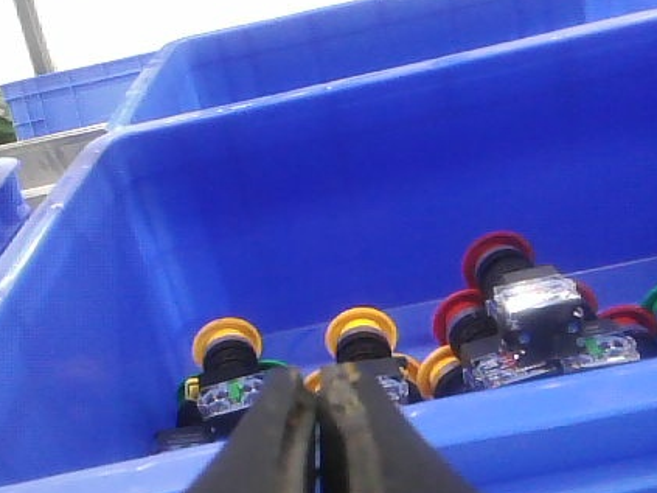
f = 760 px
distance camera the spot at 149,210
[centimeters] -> 46.2 centimeters
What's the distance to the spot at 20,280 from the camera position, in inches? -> 11.5 inches
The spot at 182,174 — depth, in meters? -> 0.460 meters
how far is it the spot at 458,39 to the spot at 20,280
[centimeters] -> 57.0 centimeters
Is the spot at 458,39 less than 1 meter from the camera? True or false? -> true
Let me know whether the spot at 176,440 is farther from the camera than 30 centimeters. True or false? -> true
